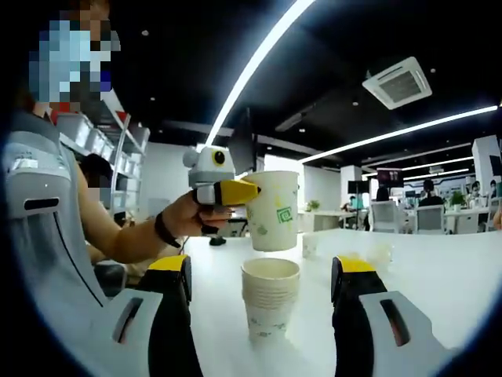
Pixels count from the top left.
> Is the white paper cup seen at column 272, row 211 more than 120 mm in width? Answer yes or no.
No
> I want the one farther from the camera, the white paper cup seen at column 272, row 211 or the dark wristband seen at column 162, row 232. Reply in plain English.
It would be the dark wristband.
